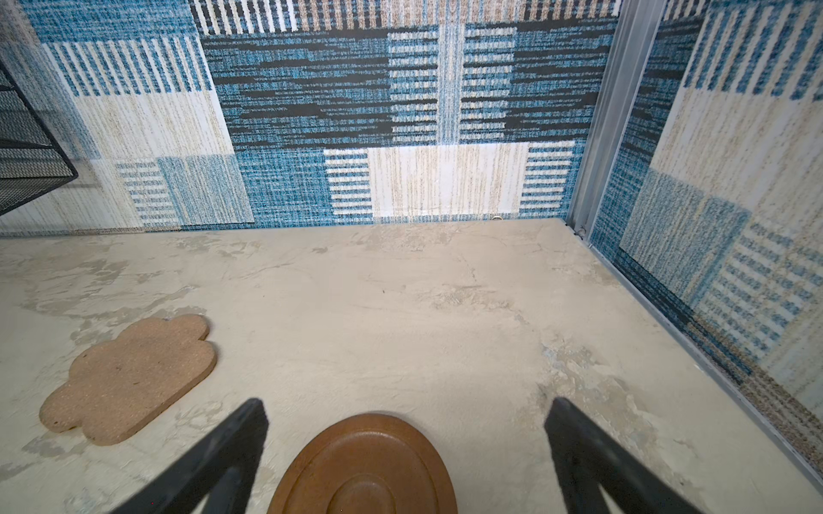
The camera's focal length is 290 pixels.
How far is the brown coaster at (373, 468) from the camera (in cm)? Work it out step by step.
Actual span ≈ 9.7 cm
Opposite edges: (291, 463), (443, 463)
Span in the image = 443 - 291 = 152 px
Depth = focal length · actual span / span in the image = 290 · 9.7 / 152 = 18.5 cm
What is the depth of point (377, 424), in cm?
20.4
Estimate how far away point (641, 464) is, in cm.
6.6
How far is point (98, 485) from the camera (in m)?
0.188
